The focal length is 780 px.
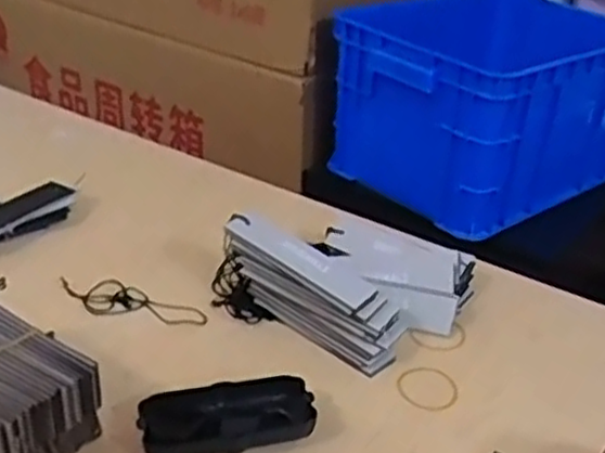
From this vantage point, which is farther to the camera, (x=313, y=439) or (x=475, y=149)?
(x=475, y=149)

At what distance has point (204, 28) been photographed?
1231 mm

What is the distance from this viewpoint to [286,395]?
0.53m

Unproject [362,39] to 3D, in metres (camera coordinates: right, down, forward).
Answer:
(0.081, -0.242, 1.045)

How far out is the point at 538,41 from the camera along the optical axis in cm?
113.0

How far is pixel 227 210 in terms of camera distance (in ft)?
2.52

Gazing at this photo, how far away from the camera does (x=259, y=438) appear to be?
493 millimetres

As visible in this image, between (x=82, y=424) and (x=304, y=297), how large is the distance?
18.6 centimetres

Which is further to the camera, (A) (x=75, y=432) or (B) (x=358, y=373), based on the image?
(B) (x=358, y=373)

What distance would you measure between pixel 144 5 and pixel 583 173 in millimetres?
723

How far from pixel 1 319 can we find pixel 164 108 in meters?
0.83

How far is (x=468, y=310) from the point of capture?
2.158 feet

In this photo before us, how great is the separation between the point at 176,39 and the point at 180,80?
0.06 meters

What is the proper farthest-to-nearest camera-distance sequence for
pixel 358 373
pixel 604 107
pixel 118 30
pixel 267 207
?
pixel 118 30 → pixel 604 107 → pixel 267 207 → pixel 358 373

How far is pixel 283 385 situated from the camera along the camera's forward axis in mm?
537

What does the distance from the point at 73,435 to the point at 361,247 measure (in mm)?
303

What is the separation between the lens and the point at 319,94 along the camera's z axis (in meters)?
1.13

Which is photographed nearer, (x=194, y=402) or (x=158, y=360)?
(x=194, y=402)

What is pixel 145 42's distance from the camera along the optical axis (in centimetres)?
129.8

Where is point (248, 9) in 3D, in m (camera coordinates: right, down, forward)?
(-0.074, -0.311, 1.183)

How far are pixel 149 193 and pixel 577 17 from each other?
0.69 meters

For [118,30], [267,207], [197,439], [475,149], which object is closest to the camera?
[197,439]

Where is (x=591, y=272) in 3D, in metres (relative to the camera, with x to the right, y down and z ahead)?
(0.582, 0.091, 1.518)
